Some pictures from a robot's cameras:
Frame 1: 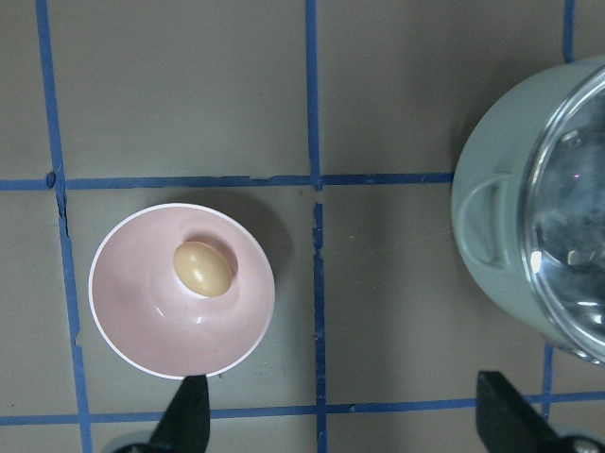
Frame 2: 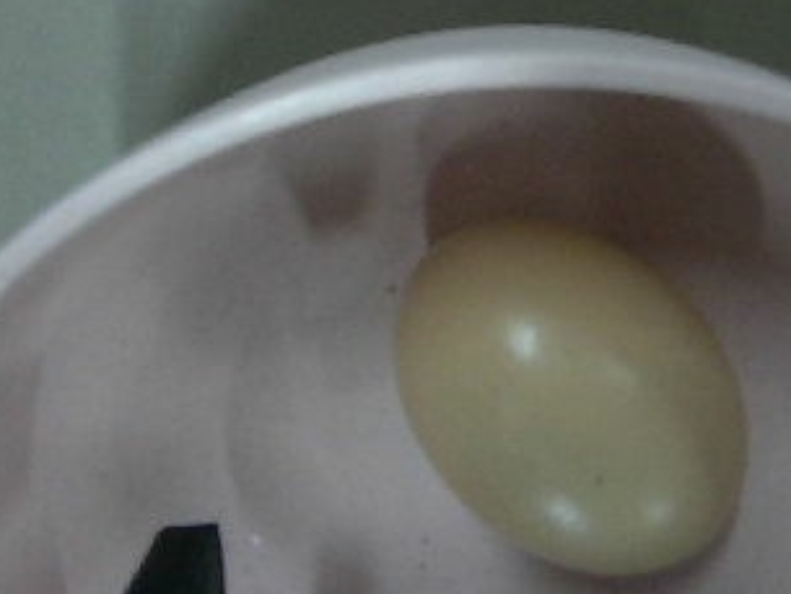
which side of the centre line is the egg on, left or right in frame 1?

left

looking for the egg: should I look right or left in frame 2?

right

